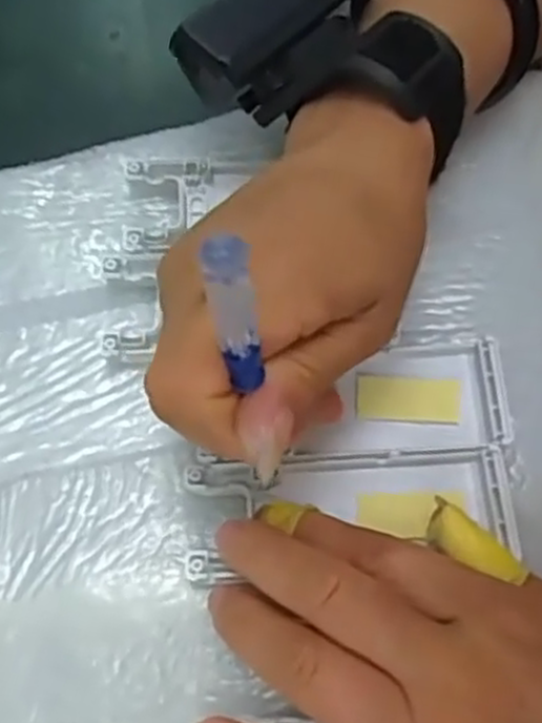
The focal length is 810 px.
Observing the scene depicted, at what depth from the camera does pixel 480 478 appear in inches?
10.83

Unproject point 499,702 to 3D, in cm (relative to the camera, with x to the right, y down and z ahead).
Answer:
(5.8, 8.6, 21.0)

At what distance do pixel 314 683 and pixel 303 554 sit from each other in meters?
0.035

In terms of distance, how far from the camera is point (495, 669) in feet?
0.701

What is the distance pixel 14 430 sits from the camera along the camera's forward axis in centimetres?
28.6

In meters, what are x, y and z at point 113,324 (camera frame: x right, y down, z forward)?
(-0.058, -0.014, 0.296)

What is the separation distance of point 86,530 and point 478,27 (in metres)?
0.220

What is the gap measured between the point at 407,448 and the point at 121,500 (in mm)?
100

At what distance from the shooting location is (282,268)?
0.701 feet

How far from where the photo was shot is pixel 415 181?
252 millimetres

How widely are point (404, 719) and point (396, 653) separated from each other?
0.052ft

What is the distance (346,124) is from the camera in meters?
0.260

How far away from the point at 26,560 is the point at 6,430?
0.152ft

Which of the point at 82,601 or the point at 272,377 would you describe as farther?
the point at 82,601

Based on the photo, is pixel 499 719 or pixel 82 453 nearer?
pixel 499 719

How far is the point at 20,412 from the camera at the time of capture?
0.945 ft

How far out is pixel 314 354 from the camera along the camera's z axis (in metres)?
0.226

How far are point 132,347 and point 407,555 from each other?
0.388 ft

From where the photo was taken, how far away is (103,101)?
0.333 metres

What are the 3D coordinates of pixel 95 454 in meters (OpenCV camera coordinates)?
(-0.062, 0.033, 0.283)
